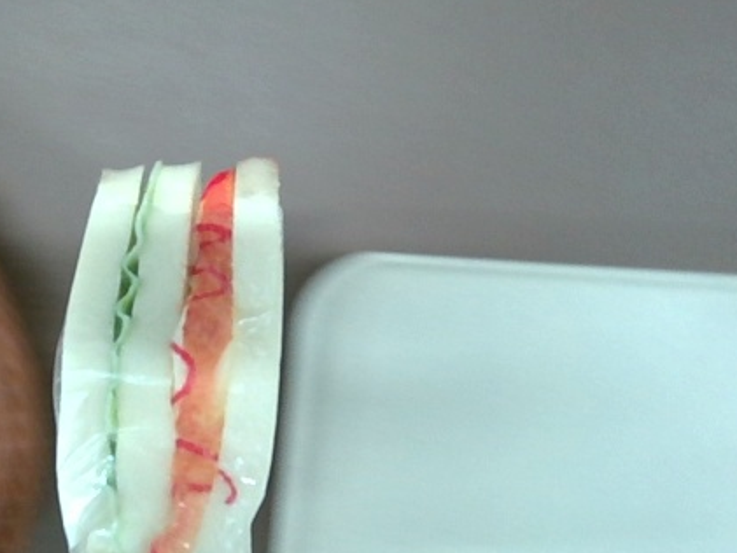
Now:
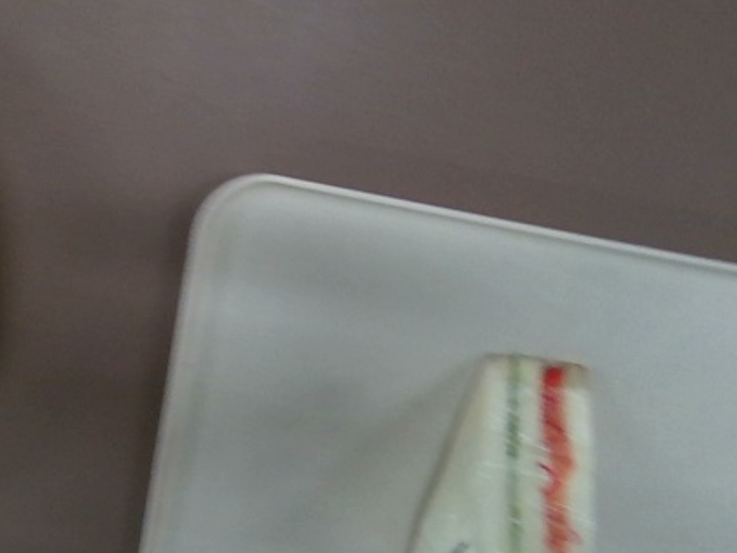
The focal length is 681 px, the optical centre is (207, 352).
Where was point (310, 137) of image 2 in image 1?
[409, 208]
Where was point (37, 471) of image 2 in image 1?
out of view
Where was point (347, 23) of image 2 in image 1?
[439, 86]
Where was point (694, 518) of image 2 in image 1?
out of view
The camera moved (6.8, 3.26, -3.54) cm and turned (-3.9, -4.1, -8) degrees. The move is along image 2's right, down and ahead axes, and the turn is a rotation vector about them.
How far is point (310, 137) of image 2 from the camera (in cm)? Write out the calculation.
In image 1: (409, 208)
Lens distortion: small
Corrected for the turn = (409, 208) rotated by (3.9, 4.1, 8) degrees = (489, 189)
Shift in x = 489 - 310 = 179 px
Pixels from centre = 489 - 207 = 282 px
Depth = (focal length × move right - pixels from centre × move ahead) / shift = (681 × 6.8 - 282 × (-3.54)) / 179 = (4630.8 - (-998.28)) / 179 = 5629.08 / 179 = 31.4 cm
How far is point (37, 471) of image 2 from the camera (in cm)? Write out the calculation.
In image 1: out of view, so can't triangulate
Depth by eye ≈ 39.0 cm
